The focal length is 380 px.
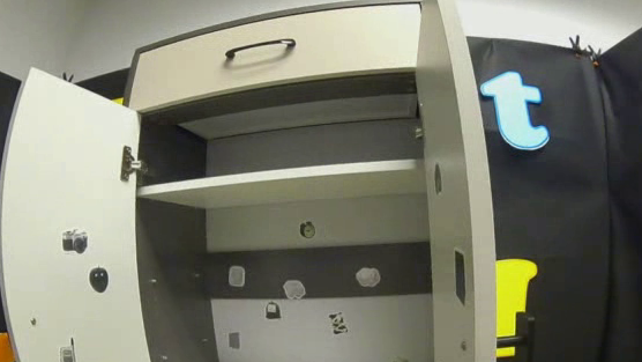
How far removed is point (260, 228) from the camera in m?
0.741

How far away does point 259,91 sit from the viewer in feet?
1.669

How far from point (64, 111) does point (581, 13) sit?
1.510m

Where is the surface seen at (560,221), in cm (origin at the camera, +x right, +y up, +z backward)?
(61.8, -9.9, -80.8)

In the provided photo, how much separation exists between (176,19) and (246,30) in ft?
2.936

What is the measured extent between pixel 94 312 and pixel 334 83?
18.22 inches

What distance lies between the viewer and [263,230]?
0.739 meters

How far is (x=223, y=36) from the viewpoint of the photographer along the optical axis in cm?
52.9

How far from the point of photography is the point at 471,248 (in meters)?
0.197

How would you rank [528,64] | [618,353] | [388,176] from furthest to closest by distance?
[528,64] > [618,353] > [388,176]

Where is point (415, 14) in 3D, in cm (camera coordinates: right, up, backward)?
(13.0, 28.8, -49.1)

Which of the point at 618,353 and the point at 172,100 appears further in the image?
the point at 618,353

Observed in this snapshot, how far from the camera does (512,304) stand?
78.0 cm

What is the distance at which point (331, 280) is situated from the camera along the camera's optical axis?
0.700m

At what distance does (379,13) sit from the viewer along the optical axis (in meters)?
0.499

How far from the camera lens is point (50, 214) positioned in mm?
332

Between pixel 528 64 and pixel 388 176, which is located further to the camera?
pixel 528 64

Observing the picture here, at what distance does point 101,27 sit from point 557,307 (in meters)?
1.945

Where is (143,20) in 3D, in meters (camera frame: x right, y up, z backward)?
(-0.697, 0.730, -1.202)

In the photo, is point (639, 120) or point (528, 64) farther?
point (528, 64)

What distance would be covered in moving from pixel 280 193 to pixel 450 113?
1.307ft

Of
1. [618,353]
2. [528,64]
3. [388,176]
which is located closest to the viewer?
[388,176]

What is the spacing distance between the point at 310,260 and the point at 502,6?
1111mm
